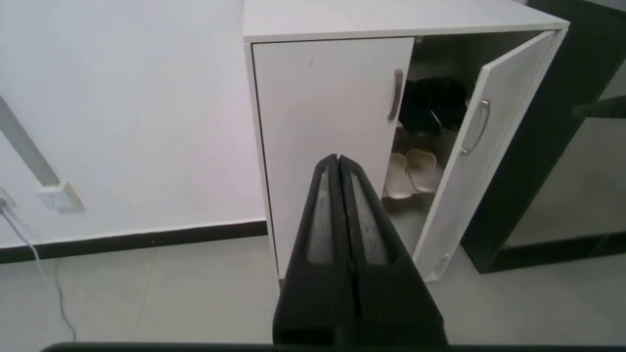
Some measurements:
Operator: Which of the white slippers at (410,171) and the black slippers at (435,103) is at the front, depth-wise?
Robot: The black slippers is nearer the lens.
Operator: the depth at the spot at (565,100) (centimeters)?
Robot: Maybe 69 centimeters.
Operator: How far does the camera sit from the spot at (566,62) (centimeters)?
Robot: The camera is 68 centimeters from the spot at (566,62).
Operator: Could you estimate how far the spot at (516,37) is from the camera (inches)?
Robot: That's 24 inches.
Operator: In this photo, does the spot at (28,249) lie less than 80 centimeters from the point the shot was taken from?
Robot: No
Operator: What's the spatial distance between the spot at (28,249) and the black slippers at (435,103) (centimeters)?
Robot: They're about 131 centimeters apart.
